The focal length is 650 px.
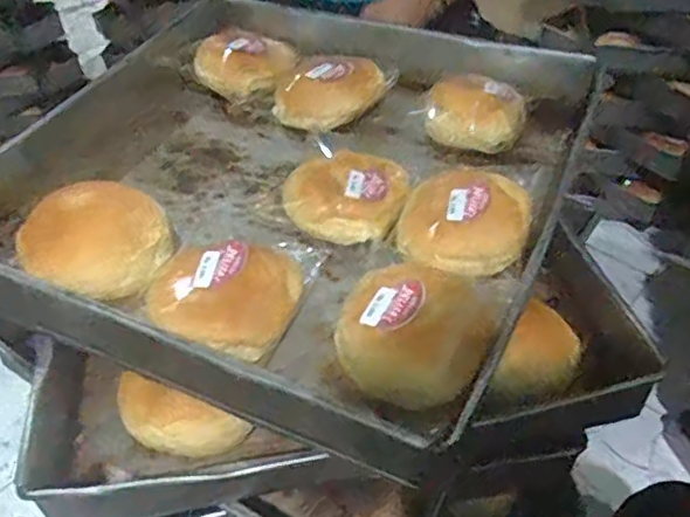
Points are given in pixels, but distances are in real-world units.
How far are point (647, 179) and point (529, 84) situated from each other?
33.43 inches

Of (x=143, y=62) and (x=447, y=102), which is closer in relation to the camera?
(x=447, y=102)

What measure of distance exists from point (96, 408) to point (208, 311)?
143mm

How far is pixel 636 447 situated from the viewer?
1067mm

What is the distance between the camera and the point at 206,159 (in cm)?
58.2

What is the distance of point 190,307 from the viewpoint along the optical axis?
0.408 meters

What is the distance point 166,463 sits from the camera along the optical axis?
449 mm

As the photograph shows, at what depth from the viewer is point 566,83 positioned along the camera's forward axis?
578 millimetres

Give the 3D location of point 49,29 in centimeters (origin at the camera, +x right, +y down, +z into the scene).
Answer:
(-69.5, -53.8, 153.6)

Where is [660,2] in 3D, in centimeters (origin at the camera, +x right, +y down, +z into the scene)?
(55.0, -44.6, 113.9)

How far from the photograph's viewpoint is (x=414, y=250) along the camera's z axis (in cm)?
46.1

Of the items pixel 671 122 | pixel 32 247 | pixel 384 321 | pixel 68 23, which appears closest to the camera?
pixel 384 321

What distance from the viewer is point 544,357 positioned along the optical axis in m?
0.455

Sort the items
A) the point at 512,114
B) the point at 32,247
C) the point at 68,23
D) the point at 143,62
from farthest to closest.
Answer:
the point at 68,23 → the point at 143,62 → the point at 512,114 → the point at 32,247

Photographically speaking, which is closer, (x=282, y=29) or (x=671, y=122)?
(x=282, y=29)

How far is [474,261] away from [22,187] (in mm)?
359

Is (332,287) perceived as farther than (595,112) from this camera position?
No

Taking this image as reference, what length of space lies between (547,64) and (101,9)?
1.509 metres

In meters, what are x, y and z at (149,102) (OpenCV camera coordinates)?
(-0.186, -0.148, 0.618)

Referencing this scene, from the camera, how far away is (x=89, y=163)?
56.4cm

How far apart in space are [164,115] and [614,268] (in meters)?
1.033

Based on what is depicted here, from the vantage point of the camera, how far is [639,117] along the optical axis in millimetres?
1269

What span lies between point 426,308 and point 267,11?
412 mm
